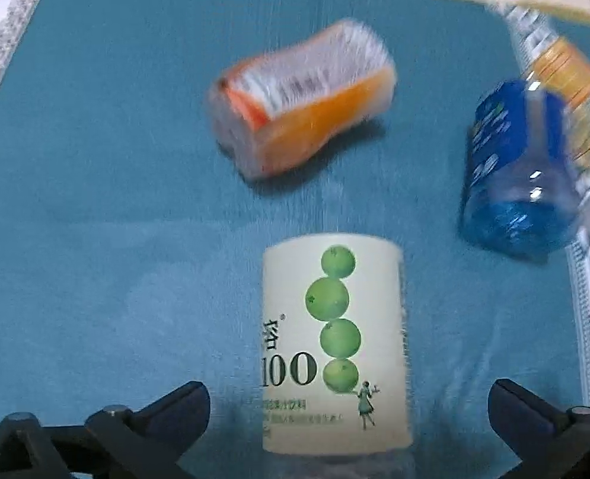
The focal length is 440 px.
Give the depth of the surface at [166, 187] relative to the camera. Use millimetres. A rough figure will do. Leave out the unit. 237
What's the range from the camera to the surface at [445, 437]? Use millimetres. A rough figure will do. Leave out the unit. 207
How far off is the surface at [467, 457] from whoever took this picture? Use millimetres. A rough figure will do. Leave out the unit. 203
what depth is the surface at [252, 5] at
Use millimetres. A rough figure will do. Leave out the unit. 293
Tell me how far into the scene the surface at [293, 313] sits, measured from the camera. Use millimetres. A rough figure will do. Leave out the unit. 161
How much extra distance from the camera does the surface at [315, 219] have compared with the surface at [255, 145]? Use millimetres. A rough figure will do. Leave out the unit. 38
